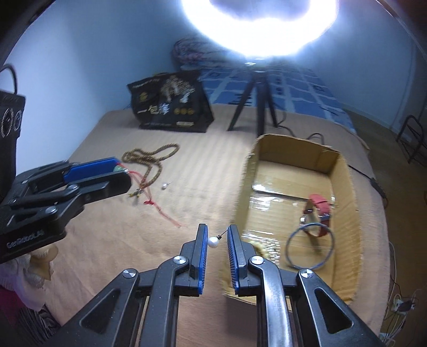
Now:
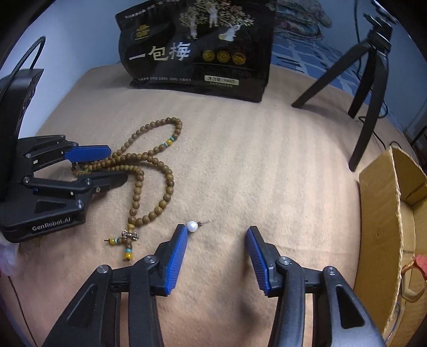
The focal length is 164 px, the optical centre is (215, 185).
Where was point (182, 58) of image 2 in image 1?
[165, 113]
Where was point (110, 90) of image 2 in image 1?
[127, 129]
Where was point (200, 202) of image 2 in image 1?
[169, 176]
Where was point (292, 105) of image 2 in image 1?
[227, 130]
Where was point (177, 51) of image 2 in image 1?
[162, 108]
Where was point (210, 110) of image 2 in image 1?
[179, 140]
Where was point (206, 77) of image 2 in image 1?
[177, 122]
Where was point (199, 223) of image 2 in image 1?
[167, 183]
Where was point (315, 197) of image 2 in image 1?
[221, 171]
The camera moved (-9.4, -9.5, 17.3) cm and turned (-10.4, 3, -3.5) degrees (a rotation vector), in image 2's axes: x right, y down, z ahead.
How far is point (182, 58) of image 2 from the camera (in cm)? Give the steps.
Match in image 1: (165, 113)
Lens distortion: too large to triangulate
Estimated depth ≈ 17.5 cm
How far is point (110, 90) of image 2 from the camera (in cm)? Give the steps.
Match in image 1: (127, 129)
Lens distortion: too large to triangulate
Estimated depth ≈ 23.5 cm
